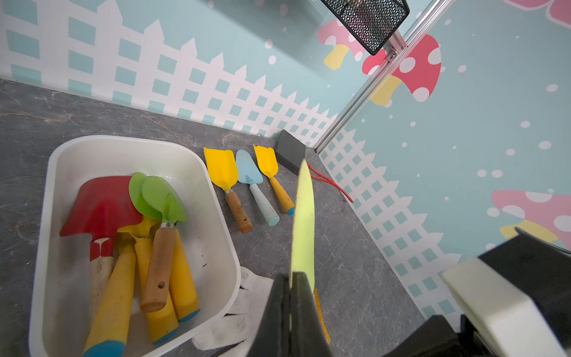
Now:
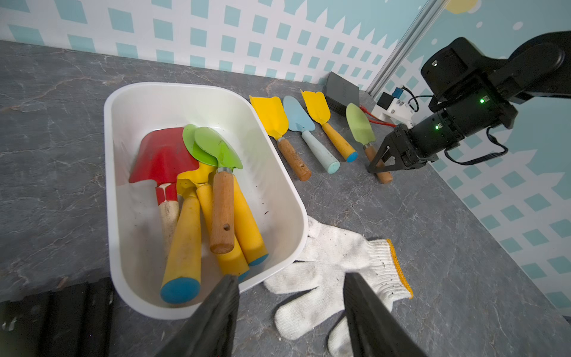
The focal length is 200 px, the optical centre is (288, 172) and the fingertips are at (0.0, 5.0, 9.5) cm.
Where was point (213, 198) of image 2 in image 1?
[152, 255]
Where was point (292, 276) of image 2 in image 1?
[221, 330]
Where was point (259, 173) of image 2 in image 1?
[202, 225]
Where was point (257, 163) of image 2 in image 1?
[201, 215]
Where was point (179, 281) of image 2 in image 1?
[104, 345]
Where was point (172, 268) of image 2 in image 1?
[98, 331]
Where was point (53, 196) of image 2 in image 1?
out of view
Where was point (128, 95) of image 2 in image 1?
[77, 147]
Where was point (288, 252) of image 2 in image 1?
[219, 307]
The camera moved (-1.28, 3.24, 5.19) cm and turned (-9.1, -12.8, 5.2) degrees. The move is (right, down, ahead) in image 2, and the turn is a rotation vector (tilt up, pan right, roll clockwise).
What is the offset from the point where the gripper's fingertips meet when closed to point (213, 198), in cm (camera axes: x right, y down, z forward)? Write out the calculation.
Same point in image 1: (152, 255)
Lens distortion: small, but non-square pixels can throw off triangulation
Depth by eye ≈ 20.8 cm
Right of the camera ≈ -7.8 cm
Down from the camera ≈ 2.5 cm
From the fingertips = (right, down, depth) - fingertips = (-7.8, 2.5, 20.8) - (0.0, 5.0, 9.5) = (-7.8, -2.5, 11.3) cm
Would the fingertips close on that exact spot? no
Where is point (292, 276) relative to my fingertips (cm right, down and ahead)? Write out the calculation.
Same point in image 1: (221, 330)
Lens distortion: small
With the camera's turn undone = (221, 330) rotated by (9.1, 12.8, -5.2) degrees = (283, 282)
Disparity in x = 283 - 292 = -9 px, too small to triangulate
Depth by eye ≈ 22.9 cm
Right of the camera ≈ 0.5 cm
Down from the camera ≈ 11.2 cm
From the fingertips = (right, down, depth) - fingertips = (0.5, 11.2, 22.9) - (0.0, 5.0, 9.5) = (0.5, 6.2, 13.4) cm
Would the fingertips close on that exact spot? no
